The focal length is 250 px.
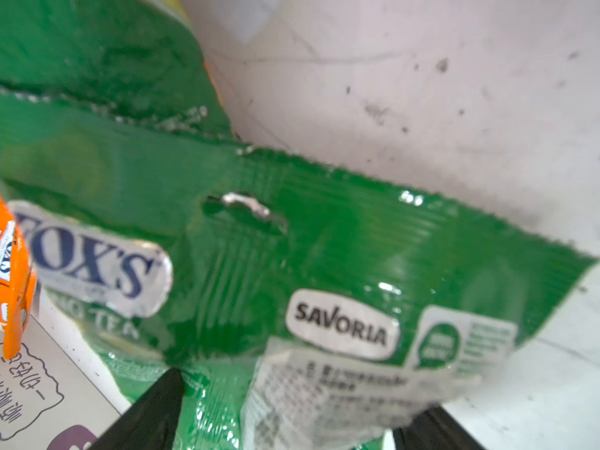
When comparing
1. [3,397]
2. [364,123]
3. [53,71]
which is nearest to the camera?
[53,71]

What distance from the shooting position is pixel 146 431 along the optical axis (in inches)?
2.46

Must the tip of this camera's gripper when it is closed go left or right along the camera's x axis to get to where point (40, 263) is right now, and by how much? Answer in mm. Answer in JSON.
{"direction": "left", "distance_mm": 46}

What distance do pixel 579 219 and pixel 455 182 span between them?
0.089 ft

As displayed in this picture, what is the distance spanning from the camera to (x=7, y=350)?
18.1 cm

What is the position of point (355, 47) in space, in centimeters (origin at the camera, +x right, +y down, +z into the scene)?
(1.5, -4.5, 7.2)

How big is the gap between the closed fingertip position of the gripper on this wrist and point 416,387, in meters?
0.05

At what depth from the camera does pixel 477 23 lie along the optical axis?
62 millimetres

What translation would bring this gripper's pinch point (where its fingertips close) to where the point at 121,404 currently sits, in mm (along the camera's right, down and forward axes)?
(-145, 87, 106)

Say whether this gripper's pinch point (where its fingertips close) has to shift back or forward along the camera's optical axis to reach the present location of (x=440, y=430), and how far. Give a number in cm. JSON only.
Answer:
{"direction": "back", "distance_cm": 2.9}

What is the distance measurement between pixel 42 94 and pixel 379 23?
0.08 metres

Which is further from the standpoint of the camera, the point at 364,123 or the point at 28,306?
the point at 28,306

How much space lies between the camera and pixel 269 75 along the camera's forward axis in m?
0.08

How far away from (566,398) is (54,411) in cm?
30.6

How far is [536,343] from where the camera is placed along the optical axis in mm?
75

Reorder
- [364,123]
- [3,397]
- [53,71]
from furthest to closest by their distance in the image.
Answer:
[3,397] → [364,123] → [53,71]

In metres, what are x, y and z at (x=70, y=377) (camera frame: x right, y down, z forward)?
(-0.202, 0.126, 0.202)

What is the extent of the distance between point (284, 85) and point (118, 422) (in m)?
0.10

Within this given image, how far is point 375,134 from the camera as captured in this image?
0.248 feet

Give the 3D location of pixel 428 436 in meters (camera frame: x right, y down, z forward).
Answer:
(0.033, 0.050, 0.064)

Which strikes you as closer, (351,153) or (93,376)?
(351,153)

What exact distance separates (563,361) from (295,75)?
0.356ft

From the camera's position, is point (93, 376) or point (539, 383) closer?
point (539, 383)

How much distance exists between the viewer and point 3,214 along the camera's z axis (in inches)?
5.63

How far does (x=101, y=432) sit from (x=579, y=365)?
0.29m

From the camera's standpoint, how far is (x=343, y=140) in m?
0.08

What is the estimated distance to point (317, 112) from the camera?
0.08 m
